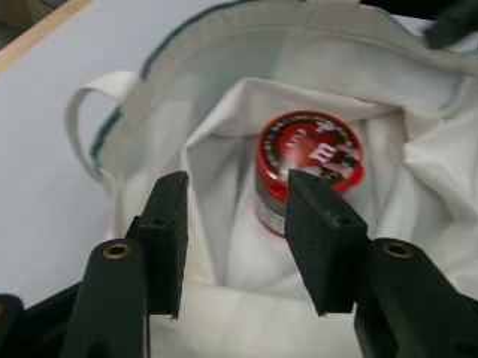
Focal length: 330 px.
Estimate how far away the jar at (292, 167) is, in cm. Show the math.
Real size ≈ 7.0 cm
Edge pixels: (257, 191), (350, 128)
Apparent size = √((350 − 257)² + (191 − 128)²) = 112 px
Depth = focal length × real size / apparent size = 330 × 7.0 / 112 = 20.6 cm
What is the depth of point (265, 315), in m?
0.165
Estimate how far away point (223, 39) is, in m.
0.232
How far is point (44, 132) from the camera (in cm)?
34.0
